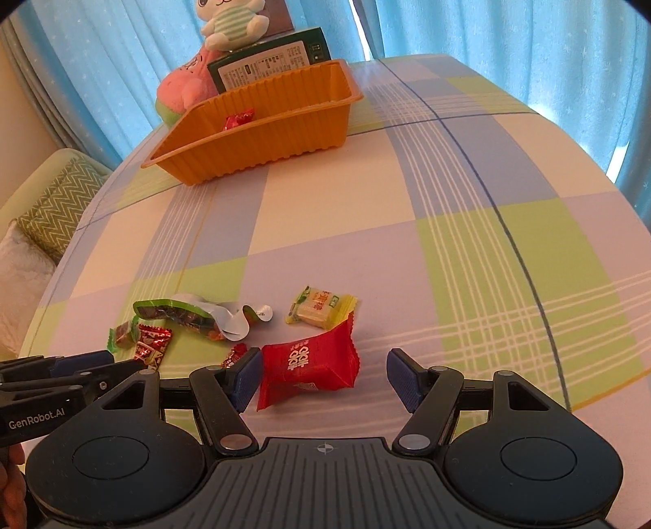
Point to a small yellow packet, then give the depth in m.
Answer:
[320, 311], 0.196 m

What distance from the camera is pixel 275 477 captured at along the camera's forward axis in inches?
1.84

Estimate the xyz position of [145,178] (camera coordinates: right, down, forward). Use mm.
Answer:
(-314, -180, 446)

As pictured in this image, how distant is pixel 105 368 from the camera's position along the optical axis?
154 mm

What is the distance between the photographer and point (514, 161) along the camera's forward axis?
0.25 meters

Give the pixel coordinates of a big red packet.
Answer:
(309, 368)

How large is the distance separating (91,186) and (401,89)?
1179 millimetres

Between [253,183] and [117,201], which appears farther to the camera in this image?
[117,201]

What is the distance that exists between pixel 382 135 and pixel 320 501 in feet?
1.19

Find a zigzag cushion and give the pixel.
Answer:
(49, 203)

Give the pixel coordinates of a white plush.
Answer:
(231,20)

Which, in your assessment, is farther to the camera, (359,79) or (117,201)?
(359,79)

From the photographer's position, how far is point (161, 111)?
0.50 metres

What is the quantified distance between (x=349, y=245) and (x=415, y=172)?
0.358 feet

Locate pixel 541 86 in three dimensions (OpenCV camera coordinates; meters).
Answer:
(0.582, -0.522, 0.531)

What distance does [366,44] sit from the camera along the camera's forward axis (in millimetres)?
571

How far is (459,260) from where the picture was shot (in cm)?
20.5

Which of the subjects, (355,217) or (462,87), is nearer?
(355,217)

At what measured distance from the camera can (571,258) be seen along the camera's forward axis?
176 mm

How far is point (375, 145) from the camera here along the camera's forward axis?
31.9 centimetres

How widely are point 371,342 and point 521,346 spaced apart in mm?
96
